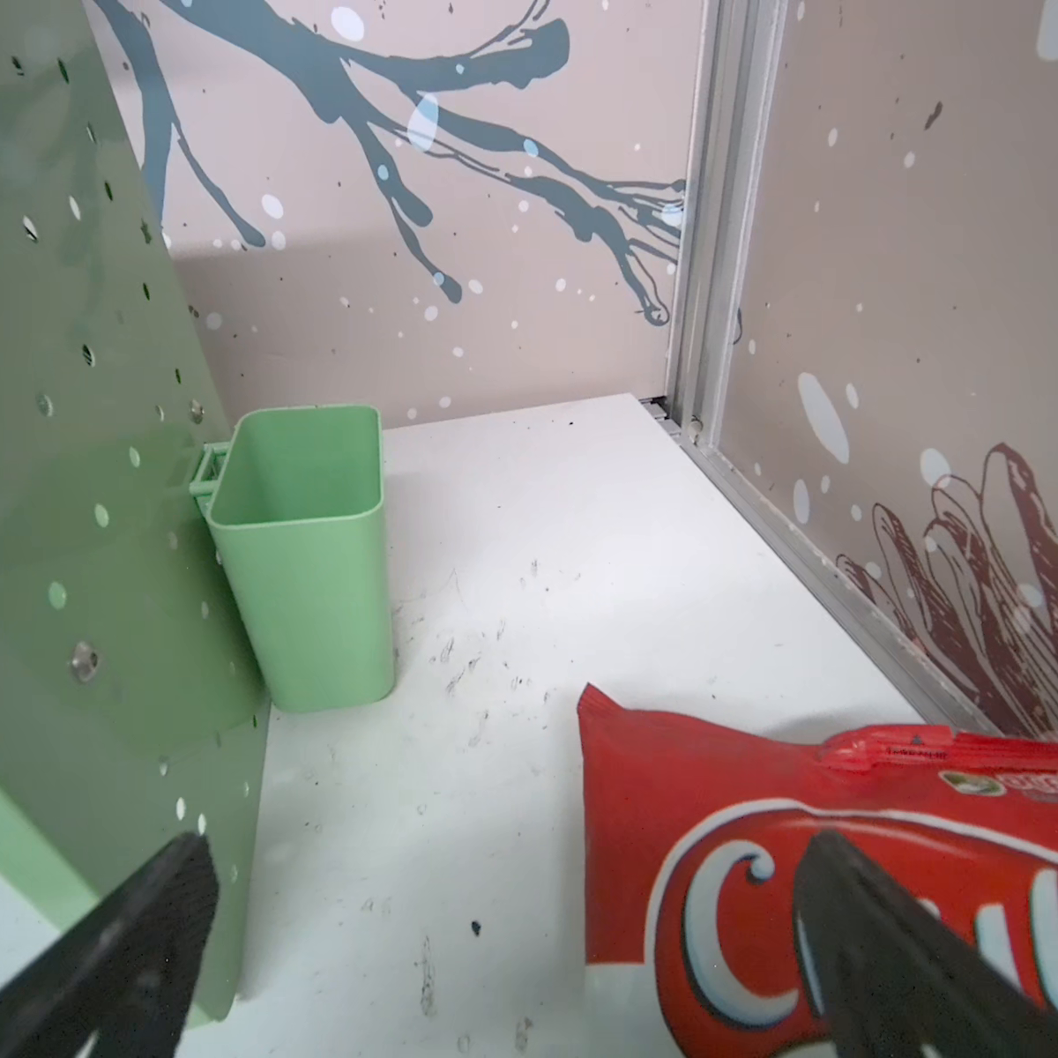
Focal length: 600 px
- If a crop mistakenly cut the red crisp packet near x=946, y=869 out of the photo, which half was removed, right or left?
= right
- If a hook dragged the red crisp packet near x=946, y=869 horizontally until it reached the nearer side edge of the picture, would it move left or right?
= right
